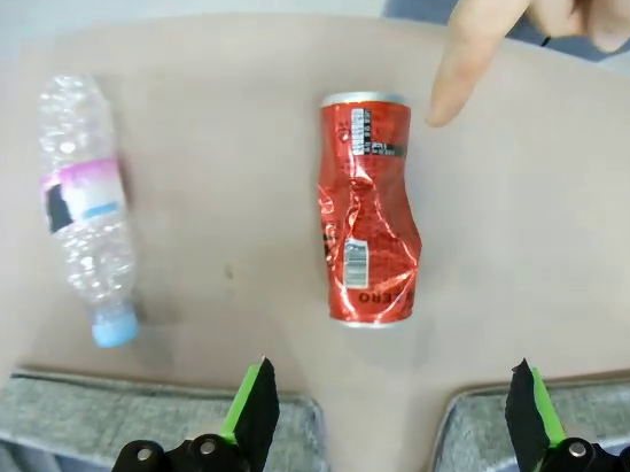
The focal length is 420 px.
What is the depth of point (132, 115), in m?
0.230
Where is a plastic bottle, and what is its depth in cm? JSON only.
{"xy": [86, 201], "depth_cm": 19.3}
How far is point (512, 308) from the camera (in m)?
0.291
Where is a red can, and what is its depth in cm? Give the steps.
Pixel: (367, 209)
Edges: (358, 92), (378, 327)
Size in the image = √((378 − 358)² + (327 − 92)²) = 236 px
Physical size ≈ 12.7 cm
Depth = focal length × physical size / size in the image = 420 × 12.7 / 236 = 22.6 cm
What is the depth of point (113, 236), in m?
0.217
